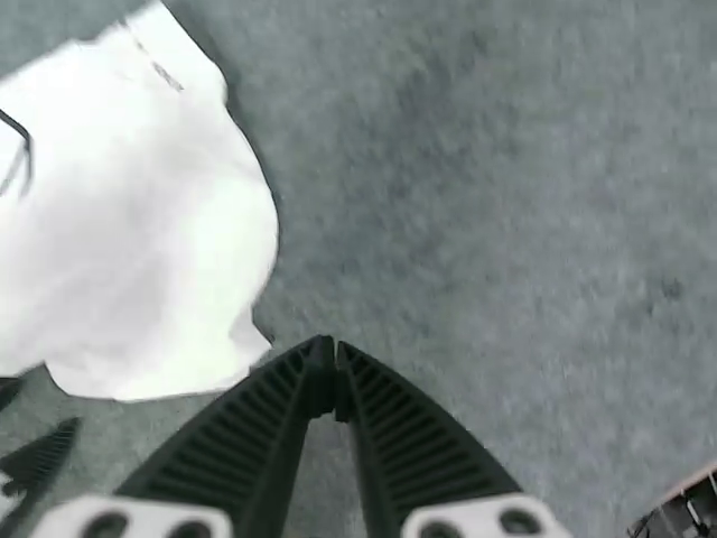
measured depth of the spot at x=523, y=309 ... 29.6 centimetres
the grey felt table at x=504, y=168 depth from viewpoint ... 30.1 centimetres
the spot at x=388, y=98 distance from viewpoint ... 29.9 centimetres
depth of the spot at x=631, y=462 ... 29.3 centimetres
the spot at x=388, y=98 → the grey felt table at x=504, y=168 length ... 8.1 centimetres
